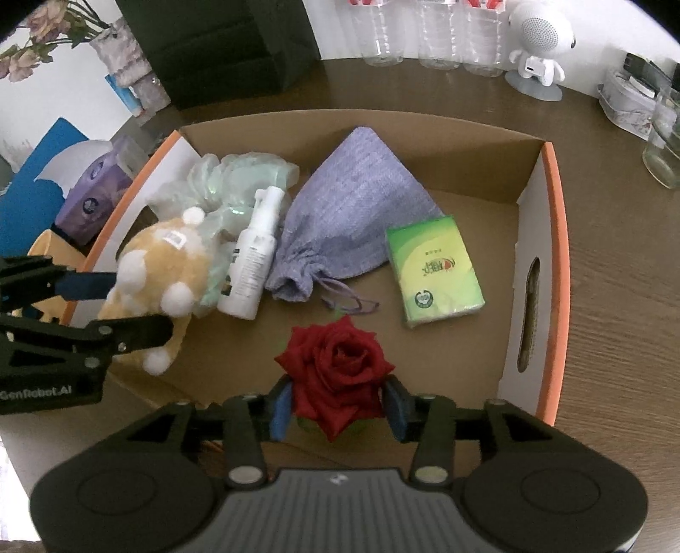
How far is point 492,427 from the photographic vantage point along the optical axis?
2.82 inches

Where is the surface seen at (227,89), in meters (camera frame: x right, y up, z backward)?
(-0.175, 0.337, -0.383)

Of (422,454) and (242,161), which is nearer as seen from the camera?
(422,454)

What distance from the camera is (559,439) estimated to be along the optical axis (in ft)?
0.195

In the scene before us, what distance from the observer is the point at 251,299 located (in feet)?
0.686

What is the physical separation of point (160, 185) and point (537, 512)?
342 millimetres

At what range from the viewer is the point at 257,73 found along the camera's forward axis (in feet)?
1.118

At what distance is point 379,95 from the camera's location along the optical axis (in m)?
0.325

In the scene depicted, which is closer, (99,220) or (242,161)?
(242,161)

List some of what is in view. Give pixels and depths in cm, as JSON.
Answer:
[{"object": "pale green plastic bag", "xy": [230, 175], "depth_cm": 23.7}, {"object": "box", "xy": [553, 238], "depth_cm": 13.6}, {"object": "plush", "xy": [166, 260], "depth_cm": 14.4}, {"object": "green tissue pack", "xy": [434, 272], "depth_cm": 18.9}, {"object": "purple drawstring pouch", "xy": [357, 204], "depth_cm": 20.2}, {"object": "white spray bottle", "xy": [251, 260], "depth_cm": 20.7}]

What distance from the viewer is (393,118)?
0.195 meters

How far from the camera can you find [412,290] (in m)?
0.190

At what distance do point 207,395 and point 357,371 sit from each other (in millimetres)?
140

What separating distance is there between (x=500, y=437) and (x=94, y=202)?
0.462 meters

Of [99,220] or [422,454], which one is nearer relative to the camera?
[422,454]

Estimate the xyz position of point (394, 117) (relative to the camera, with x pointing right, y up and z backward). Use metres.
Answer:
(0.038, 0.135, -0.194)

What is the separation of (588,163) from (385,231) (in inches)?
9.81

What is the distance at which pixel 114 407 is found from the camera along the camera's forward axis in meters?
0.233
